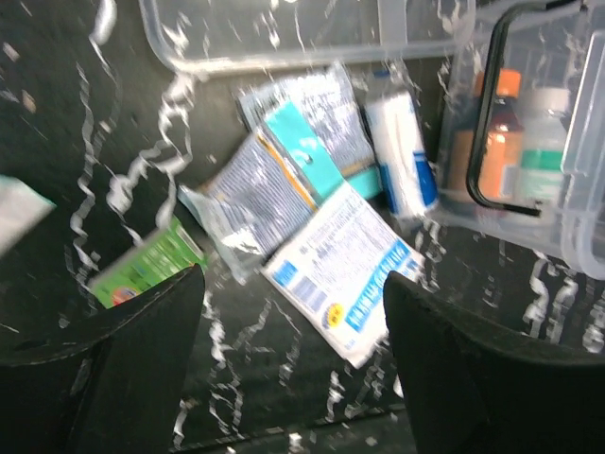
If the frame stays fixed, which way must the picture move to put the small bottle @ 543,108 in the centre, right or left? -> Left
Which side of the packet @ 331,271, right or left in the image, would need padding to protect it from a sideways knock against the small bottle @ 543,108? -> Right
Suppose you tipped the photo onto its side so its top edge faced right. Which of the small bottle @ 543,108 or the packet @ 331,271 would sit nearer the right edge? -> The small bottle
